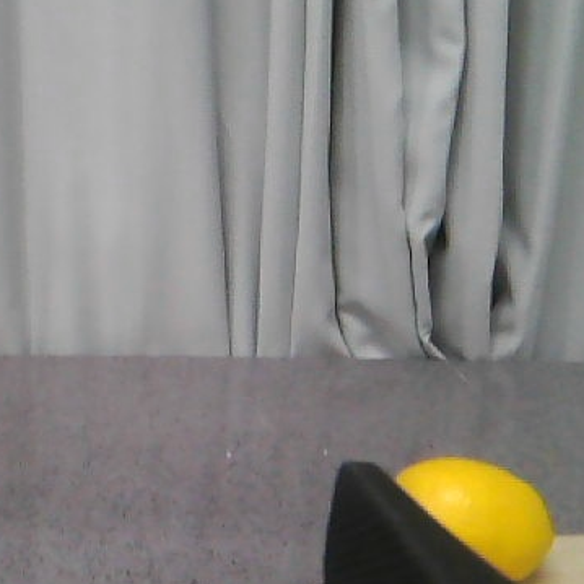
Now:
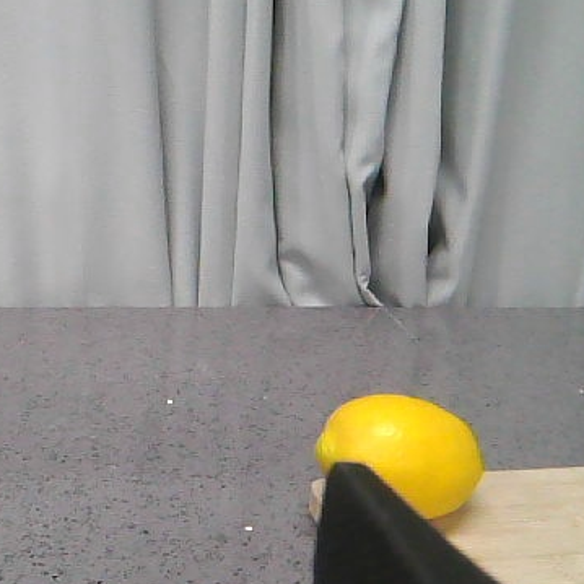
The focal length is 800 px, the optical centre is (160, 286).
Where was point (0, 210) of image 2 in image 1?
[64, 262]
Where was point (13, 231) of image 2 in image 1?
[76, 283]
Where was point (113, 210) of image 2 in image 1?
[172, 263]
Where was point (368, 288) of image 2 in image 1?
[430, 341]
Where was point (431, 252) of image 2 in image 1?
[495, 305]
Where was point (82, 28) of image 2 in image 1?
[145, 89]
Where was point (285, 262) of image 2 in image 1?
[345, 314]
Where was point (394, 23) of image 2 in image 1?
[454, 83]
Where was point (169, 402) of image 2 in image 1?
[229, 455]
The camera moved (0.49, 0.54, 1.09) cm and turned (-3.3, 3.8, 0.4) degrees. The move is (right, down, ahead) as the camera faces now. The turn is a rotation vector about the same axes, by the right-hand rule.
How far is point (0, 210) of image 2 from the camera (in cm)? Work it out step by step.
In image 1: (64, 262)
Lens distortion: small
Without the rotation = (64, 262) rotated by (3.3, -3.8, -0.4) degrees = (9, 216)
Disparity in x = 9 − 0 = 9 px, too small to triangulate
Estimated depth ≈ 75.4 cm
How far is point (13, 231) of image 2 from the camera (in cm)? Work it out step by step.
In image 1: (76, 283)
Lens distortion: small
Without the rotation = (76, 283) rotated by (3.3, -3.8, -0.4) degrees = (21, 237)
Disparity in x = 21 − 13 = 8 px, too small to triangulate
Estimated depth ≈ 76.0 cm
